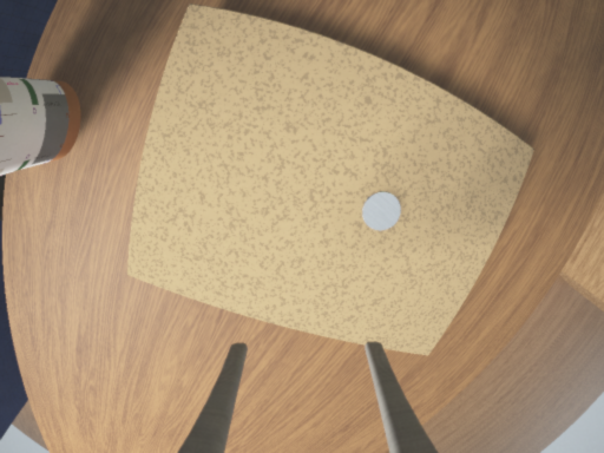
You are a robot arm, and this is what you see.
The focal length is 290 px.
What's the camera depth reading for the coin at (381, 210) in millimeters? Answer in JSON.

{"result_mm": 170}

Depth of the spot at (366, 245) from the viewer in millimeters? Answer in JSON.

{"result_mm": 180}

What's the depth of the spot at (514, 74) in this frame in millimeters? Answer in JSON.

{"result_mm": 168}

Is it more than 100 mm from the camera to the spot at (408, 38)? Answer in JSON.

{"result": true}

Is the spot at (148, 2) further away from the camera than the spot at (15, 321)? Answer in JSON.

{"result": false}

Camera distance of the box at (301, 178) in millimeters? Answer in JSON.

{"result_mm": 165}

